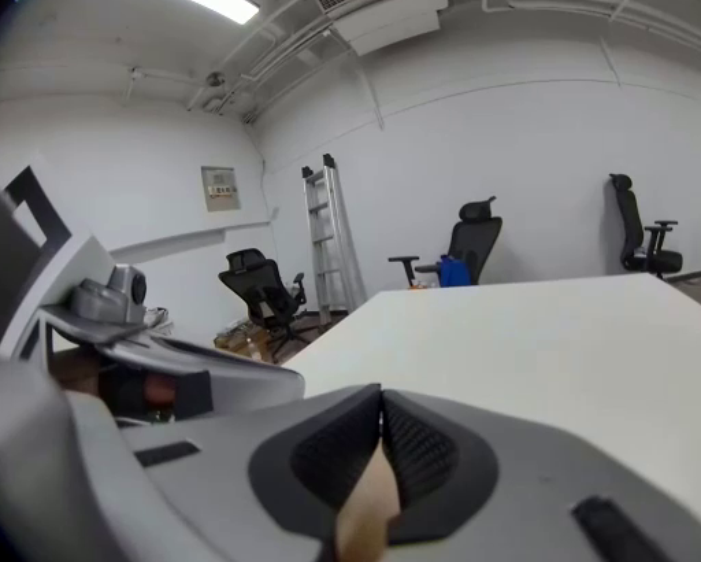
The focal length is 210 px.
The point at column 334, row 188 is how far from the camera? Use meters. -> roughly 2.195 m
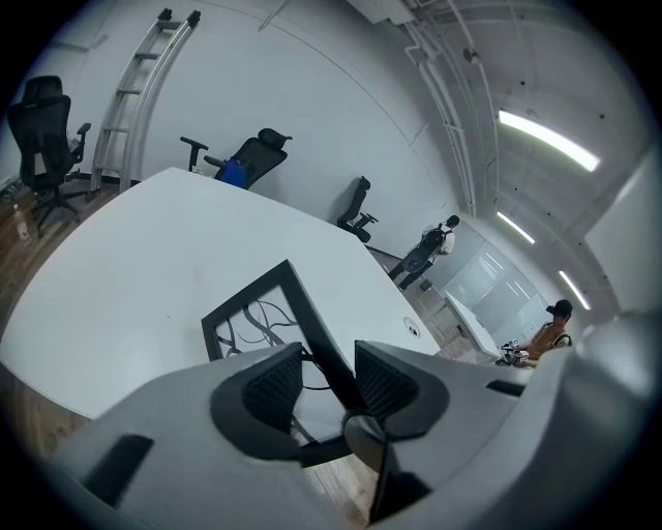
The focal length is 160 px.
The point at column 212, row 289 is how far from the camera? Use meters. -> roughly 0.177 m
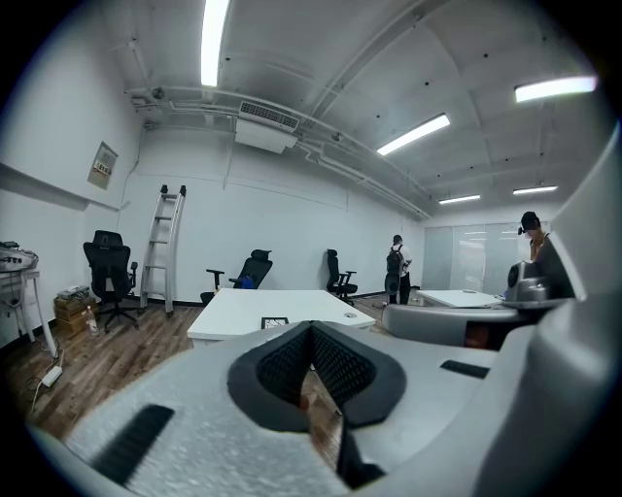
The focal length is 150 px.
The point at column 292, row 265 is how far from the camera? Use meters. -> roughly 2.802 m
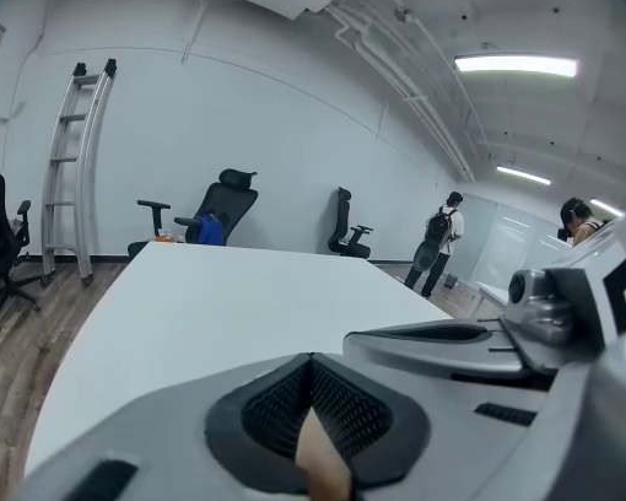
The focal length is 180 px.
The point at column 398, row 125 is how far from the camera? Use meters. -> roughly 2.726 m
